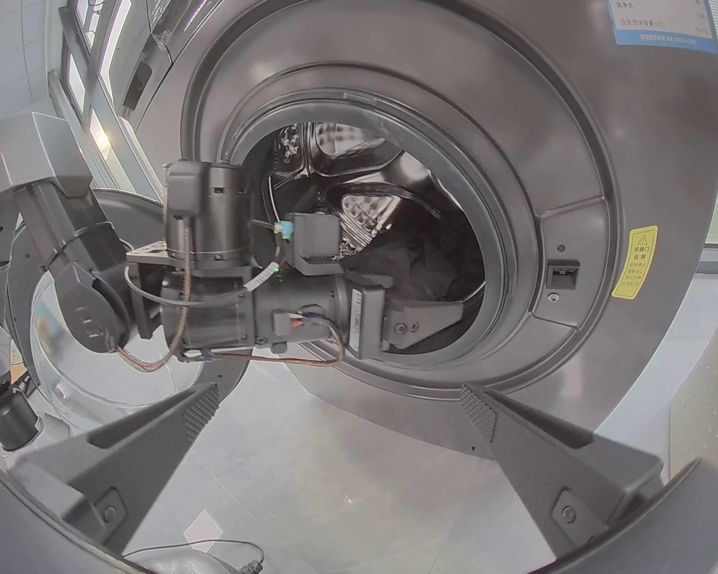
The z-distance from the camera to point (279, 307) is 6.5 in.
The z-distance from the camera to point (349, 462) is 20.7 in.
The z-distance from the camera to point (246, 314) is 6.0 in.
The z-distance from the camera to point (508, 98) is 4.0 in.
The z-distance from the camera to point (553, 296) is 6.7 in.
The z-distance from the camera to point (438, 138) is 5.4 in.
